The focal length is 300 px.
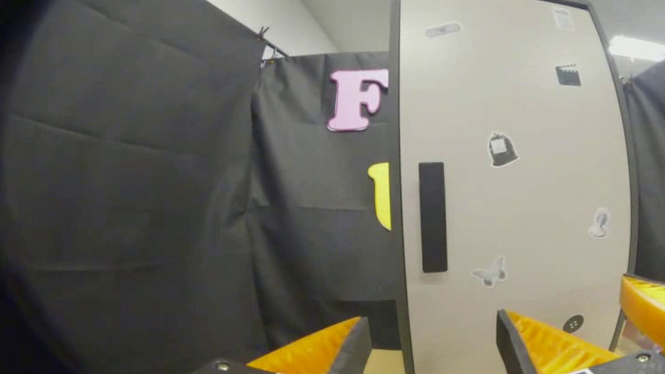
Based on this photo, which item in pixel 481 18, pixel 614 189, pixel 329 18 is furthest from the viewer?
pixel 329 18

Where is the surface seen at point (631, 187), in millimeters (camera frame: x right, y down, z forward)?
(444, 14, 263)

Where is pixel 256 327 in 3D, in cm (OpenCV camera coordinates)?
(-33.1, 59.4, 96.8)

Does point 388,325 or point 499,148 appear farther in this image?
point 388,325

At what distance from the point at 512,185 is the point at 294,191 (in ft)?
2.756

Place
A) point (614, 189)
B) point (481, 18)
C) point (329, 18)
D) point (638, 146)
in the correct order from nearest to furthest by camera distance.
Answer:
point (614, 189) < point (481, 18) < point (638, 146) < point (329, 18)

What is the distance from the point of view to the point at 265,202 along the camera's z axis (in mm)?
1094

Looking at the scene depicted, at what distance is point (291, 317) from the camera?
3.379 ft

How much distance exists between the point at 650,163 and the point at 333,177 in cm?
137.4

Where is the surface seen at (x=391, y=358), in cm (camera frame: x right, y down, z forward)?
(13.4, 62.0, 76.2)

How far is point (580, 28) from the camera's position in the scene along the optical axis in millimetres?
297

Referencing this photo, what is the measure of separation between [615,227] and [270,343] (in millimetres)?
1225

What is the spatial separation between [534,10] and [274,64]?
1167mm

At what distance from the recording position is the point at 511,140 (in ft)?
1.090

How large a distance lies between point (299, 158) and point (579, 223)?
0.965m

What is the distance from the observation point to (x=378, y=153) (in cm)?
109.6

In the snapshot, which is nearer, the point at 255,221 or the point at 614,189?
the point at 614,189

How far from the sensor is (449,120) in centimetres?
35.9

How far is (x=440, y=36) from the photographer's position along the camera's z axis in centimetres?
37.3

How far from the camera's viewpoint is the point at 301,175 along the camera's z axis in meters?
1.096

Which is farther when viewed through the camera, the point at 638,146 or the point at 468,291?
the point at 638,146

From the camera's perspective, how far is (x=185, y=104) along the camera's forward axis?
0.875 m

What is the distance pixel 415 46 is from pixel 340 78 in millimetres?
877
